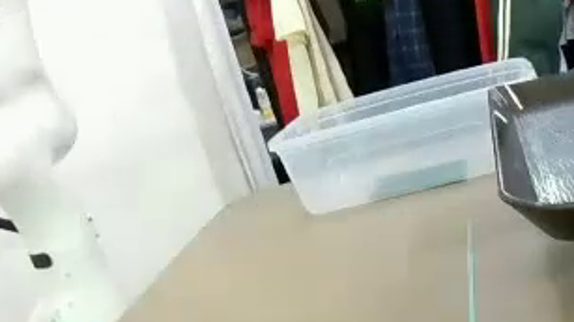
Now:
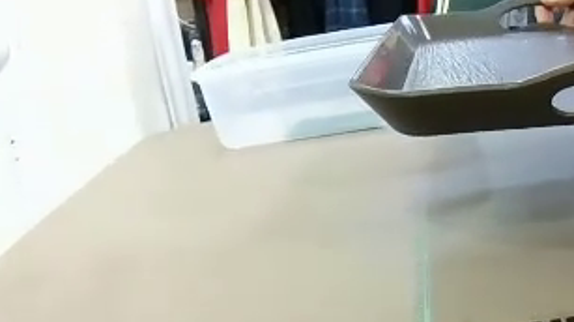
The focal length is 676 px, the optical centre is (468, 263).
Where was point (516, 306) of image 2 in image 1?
out of view
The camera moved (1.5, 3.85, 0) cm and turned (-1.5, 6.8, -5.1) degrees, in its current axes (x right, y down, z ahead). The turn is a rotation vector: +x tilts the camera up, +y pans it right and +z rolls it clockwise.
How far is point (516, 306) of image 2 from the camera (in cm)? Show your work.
In image 1: out of view, so can't triangulate
Estimated depth ≈ 35.3 cm
